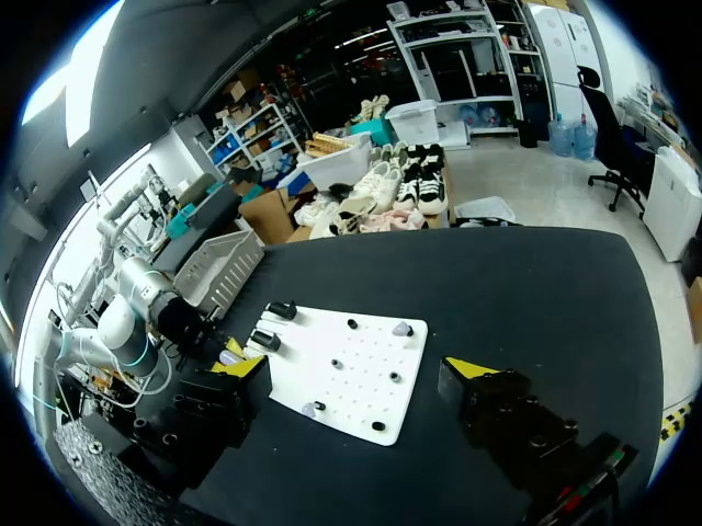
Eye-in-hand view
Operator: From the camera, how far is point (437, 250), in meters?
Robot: 0.358 m.
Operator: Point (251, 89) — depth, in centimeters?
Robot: 244.1 cm.
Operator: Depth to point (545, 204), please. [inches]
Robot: 48.7 in.
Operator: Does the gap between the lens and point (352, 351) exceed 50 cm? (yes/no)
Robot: No.
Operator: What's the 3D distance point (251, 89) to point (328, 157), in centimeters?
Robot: 300.6 cm.
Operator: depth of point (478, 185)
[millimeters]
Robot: 1666 mm.
